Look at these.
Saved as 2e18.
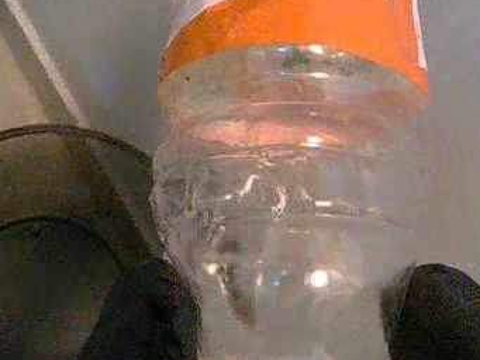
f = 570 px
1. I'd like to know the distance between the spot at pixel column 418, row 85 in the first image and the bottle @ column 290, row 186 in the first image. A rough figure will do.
Approx. 3cm
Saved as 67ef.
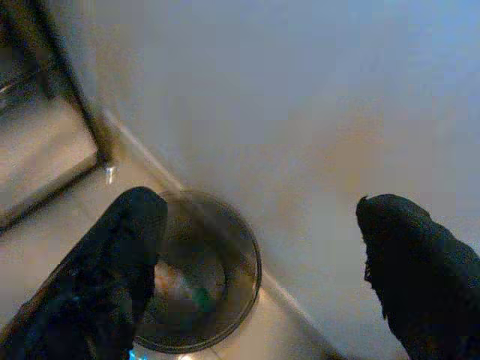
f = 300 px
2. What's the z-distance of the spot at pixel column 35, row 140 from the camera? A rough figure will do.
Approx. 82cm
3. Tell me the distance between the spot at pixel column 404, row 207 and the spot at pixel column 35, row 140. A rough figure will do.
Approx. 95cm
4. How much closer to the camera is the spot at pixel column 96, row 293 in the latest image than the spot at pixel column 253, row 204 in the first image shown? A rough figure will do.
3cm
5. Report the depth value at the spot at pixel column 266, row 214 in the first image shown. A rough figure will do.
Approx. 9cm
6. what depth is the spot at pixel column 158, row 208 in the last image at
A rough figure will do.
Approx. 10cm
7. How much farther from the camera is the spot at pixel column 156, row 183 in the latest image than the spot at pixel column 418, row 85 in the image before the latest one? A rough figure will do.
73cm
